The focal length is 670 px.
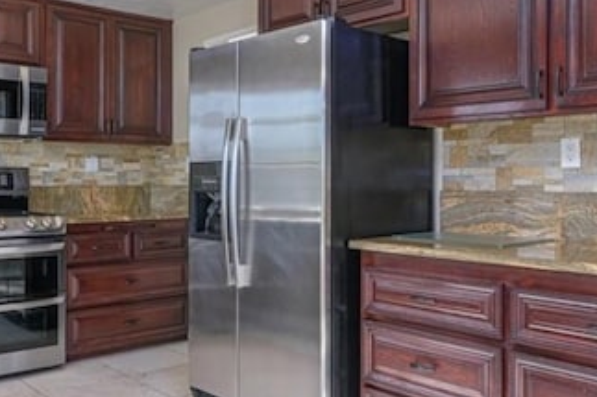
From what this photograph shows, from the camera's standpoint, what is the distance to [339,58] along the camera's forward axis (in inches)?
101

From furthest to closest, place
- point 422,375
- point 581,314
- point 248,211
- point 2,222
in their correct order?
point 2,222 → point 248,211 → point 422,375 → point 581,314

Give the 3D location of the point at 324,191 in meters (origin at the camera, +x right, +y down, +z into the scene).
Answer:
(0.09, -0.03, 2.53)

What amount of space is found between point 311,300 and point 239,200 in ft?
1.78

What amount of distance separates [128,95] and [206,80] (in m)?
1.65

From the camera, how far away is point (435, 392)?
234cm

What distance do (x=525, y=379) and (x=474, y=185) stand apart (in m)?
1.03

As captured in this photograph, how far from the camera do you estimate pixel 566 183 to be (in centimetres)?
263

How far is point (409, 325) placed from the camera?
95.5 inches

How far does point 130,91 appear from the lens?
178 inches

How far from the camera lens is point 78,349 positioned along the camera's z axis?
3939 millimetres

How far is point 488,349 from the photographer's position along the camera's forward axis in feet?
7.17

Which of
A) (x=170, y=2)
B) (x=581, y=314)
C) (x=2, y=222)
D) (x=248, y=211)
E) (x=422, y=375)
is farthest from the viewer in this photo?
(x=170, y=2)

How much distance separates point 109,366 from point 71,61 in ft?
6.30

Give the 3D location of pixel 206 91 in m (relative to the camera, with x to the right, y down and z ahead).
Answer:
(-0.42, -0.49, 3.04)

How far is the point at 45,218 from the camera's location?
370 cm

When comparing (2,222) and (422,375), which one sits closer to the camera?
(422,375)

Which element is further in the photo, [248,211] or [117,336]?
[117,336]

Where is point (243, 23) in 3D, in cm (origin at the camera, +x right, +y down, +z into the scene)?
(-35, -109, 418)

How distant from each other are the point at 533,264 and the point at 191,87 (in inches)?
70.4

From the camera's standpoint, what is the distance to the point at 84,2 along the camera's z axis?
422 centimetres

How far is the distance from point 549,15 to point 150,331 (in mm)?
3040

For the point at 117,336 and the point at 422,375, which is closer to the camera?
the point at 422,375
